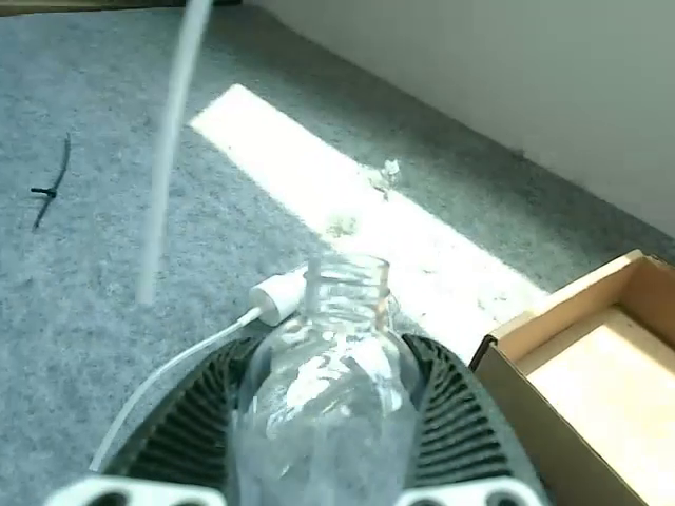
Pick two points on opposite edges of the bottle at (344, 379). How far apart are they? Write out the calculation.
Actual span: about 3.9 cm
Edge pixels: (243, 379), (420, 379)
Apparent span = 420 - 243 = 177 px
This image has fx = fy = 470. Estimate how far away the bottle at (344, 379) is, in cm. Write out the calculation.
Distance from the camera = focal length * actual span / apparent span = 470 * 3.9 / 177 = 10.4 cm
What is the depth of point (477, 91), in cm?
48.2
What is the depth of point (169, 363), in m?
0.21
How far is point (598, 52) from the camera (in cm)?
39.3
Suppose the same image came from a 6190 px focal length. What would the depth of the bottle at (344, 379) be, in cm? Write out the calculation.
Distance from the camera = focal length * actual span / apparent span = 6190 * 3.9 / 177 = 136.4 cm
